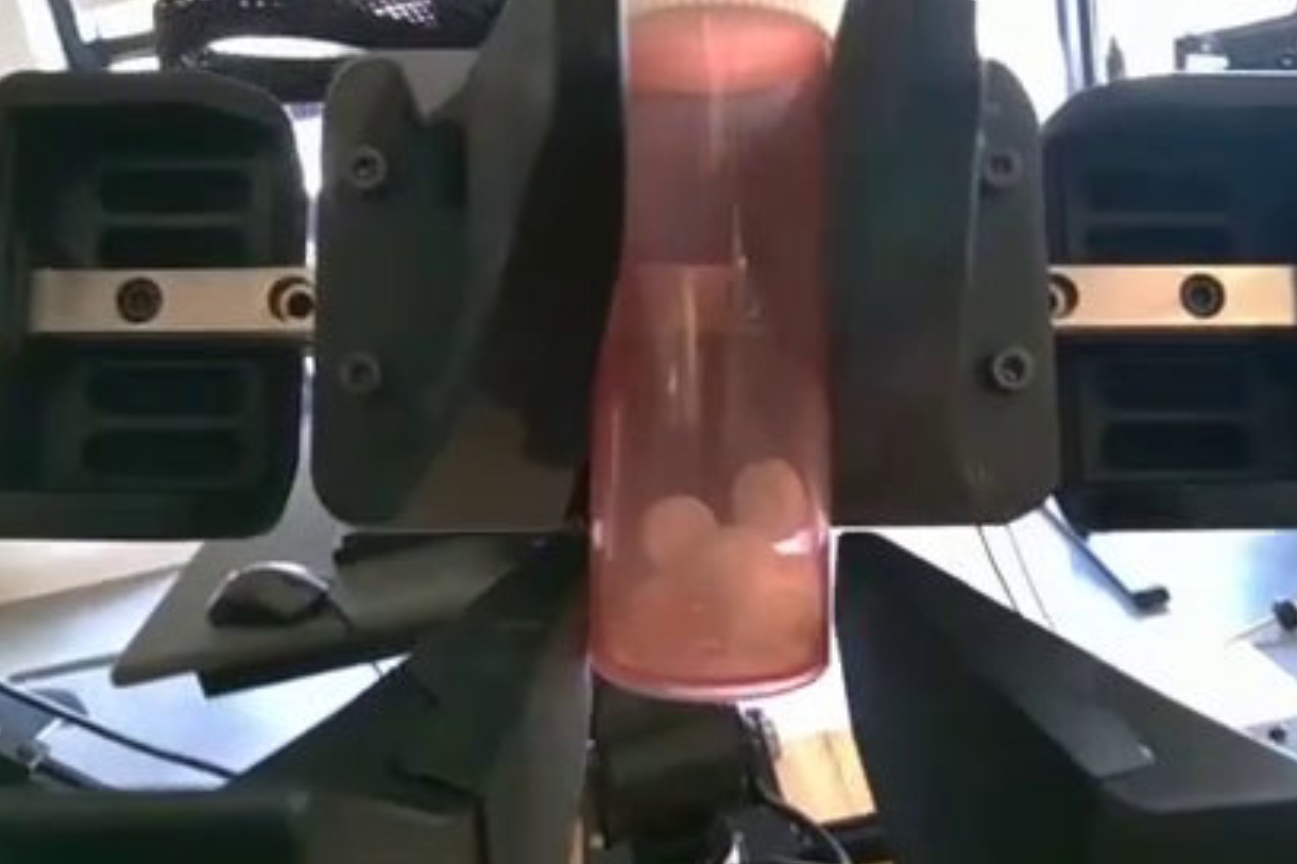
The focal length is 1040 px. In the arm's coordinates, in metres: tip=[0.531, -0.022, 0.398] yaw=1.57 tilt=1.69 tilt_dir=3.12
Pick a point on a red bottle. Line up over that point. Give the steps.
Red bottle: pixel (705, 329)
Where the gripper would land: (734, 571)
Error right in the image ~ 0.001 m
Error up in the image ~ -0.002 m
Image right, in the arm's axes = (cos(yaw), sin(yaw)) = (cos(1.57), sin(1.57)) = (0.001, 1.000)
Image up, in the arm's axes = (-sin(yaw), cos(yaw)) = (-1.000, 0.001)
Move = error right * image right + error up * image up = 0.001 * (0.001, 1.000) + (-0.002) * (-1.000, 0.001) = (0.002, 0.001) m
Goal = tip + move = (0.531, -0.022) + (0.002, 0.001) = (0.533, -0.021) m
Length of the move = sqrt(0.002**2 + 0.001**2) = 0.002 m
Lined up before the move (within 0.02 m)? 0.002 < 0.02, so yes
